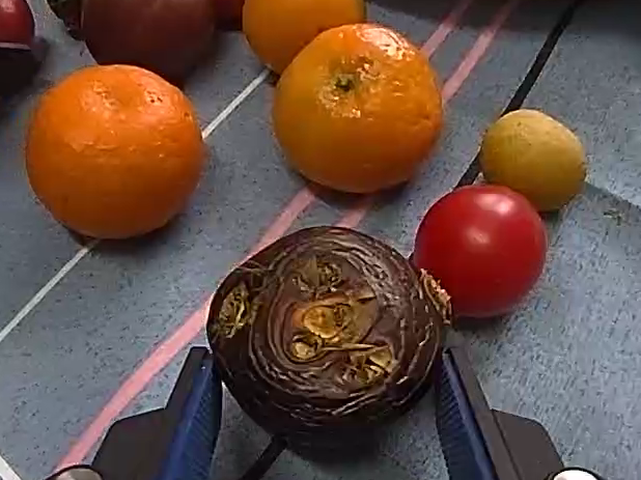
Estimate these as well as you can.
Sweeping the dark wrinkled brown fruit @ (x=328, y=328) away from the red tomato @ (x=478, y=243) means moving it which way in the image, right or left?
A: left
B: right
A: left
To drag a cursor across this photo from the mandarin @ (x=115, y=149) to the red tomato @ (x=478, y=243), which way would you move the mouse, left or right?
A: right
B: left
A: right
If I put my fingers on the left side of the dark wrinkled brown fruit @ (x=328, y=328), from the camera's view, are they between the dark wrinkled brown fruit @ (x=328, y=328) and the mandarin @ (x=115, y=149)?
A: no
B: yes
B: yes
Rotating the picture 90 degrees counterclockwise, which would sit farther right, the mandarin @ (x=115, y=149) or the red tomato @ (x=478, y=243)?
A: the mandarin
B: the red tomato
B: the red tomato
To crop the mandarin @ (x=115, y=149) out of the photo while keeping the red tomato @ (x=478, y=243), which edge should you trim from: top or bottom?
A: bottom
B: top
B: top
